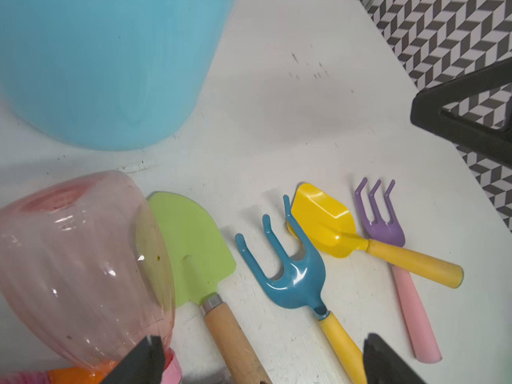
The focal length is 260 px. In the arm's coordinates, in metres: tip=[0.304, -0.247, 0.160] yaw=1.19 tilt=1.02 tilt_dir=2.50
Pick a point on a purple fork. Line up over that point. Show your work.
Purple fork: at (386, 231)
Spot straight below the gripper: (176, 340)
Error right in the image ≈ 0.259 m
Error up in the image ≈ 0.119 m
Image right, in the arm's axes = (cos(yaw), sin(yaw)) = (cos(1.19), sin(1.19)) = (0.372, 0.928)
Image up, in the arm's axes = (-sin(yaw), cos(yaw)) = (-0.928, 0.372)
Move = error right × image right + error up × image up = 0.259 × (0.372, 0.928) + 0.119 × (-0.928, 0.372) = (-0.014, 0.285) m
Goal = tip + move = (0.304, -0.247) + (-0.014, 0.285) = (0.290, 0.038) m
Length of the move = √((-0.014)² + 0.285²) = 0.285 m
Lined up already (within 0.02 m)? 0.285 ≥ 0.02, so no
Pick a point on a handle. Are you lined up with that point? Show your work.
Handle: at (434, 269)
Spot straight below the gripper: (176, 340)
Error right in the image ≈ 0.257 m
Error up in the image ≈ 0.063 m
Image right, in the arm's axes = (cos(yaw), sin(yaw)) = (cos(1.19), sin(1.19)) = (0.372, 0.928)
Image up, in the arm's axes = (-sin(yaw), cos(yaw)) = (-0.928, 0.372)
Move = error right × image right + error up × image up = 0.257 × (0.372, 0.928) + 0.063 × (-0.928, 0.372) = (0.037, 0.262) m
Goal = tip + move = (0.304, -0.247) + (0.037, 0.262) = (0.341, 0.015) m
Length of the move = √(0.037² + 0.262²) = 0.265 m
Lined up (within 0.02 m)? 0.265 ≥ 0.02, so no
